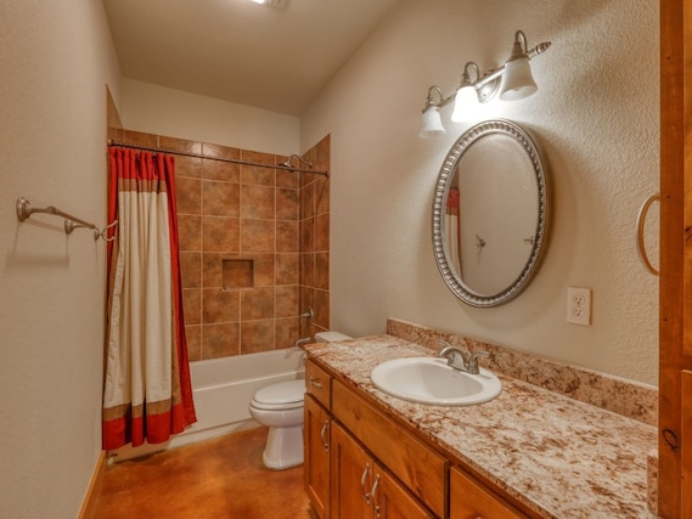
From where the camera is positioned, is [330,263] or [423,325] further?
[330,263]

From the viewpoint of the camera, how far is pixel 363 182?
213 centimetres

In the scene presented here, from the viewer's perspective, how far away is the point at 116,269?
2.10 meters

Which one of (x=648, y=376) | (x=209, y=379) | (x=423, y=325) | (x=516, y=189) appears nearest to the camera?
(x=648, y=376)

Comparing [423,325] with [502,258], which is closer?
[502,258]

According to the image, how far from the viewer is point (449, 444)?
0.75 metres

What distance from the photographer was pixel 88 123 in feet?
5.22

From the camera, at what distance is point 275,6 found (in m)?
1.82

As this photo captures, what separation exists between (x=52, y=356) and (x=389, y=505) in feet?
3.84

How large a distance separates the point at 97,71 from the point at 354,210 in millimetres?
1515

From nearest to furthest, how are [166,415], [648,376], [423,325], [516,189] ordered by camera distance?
[648,376], [516,189], [423,325], [166,415]

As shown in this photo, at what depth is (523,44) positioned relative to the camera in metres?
1.11

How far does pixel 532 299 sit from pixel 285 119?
108 inches

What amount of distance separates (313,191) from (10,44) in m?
2.08

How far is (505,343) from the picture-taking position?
1.21m

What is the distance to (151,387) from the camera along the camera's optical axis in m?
2.15

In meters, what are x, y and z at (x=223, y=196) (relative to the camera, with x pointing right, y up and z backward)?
(-1.01, 0.53, -2.87)

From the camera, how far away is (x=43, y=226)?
1076 millimetres

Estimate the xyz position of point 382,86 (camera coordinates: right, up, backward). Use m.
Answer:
(0.21, 0.99, -1.94)

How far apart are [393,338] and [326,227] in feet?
3.82

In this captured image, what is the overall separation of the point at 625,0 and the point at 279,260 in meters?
2.70

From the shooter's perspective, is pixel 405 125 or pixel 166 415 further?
pixel 166 415

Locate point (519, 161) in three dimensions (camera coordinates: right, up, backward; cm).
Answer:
(61, 34, -115)
